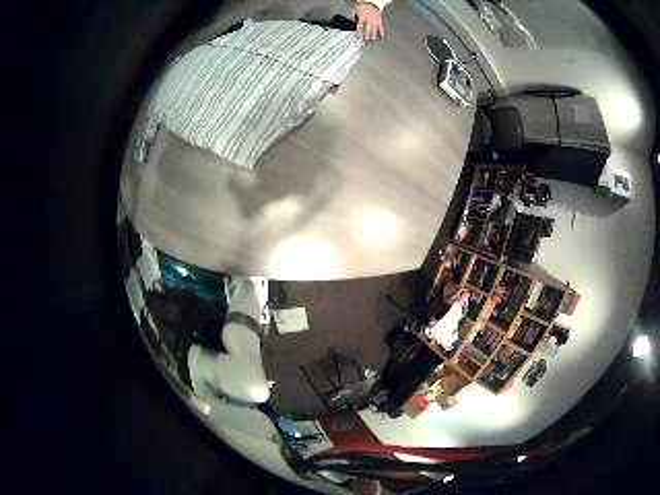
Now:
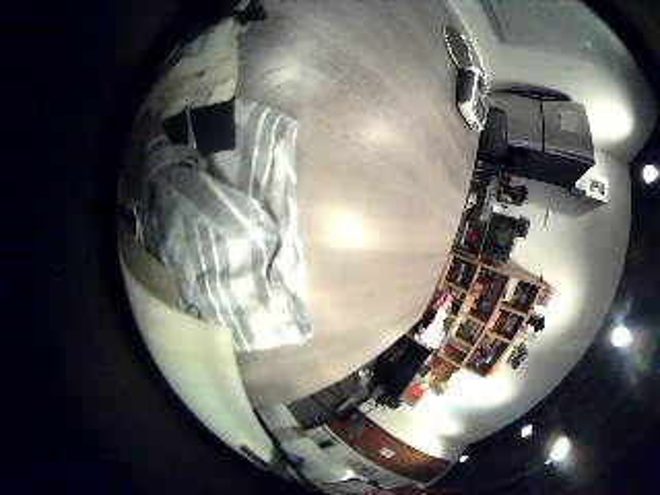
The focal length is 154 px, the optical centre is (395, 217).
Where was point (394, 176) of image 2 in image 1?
[383, 112]
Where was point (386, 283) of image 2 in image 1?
[376, 183]
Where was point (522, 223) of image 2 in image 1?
[547, 222]
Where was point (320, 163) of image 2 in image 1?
[344, 96]
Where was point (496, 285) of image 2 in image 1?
[518, 289]
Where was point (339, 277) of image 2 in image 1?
[343, 153]
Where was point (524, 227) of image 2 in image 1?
[549, 226]
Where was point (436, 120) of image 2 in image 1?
[416, 91]
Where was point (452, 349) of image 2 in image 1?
[466, 359]
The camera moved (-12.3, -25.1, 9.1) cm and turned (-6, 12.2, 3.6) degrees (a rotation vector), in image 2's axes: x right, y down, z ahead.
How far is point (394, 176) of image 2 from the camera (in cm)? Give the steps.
In image 1: (383, 112)
Lens distortion: too large to triangulate
Depth by eye ≈ 22.4 cm
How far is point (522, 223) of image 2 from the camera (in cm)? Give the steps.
In image 1: (547, 222)
Lens distortion: too large to triangulate
Depth by eye ≈ 137.1 cm
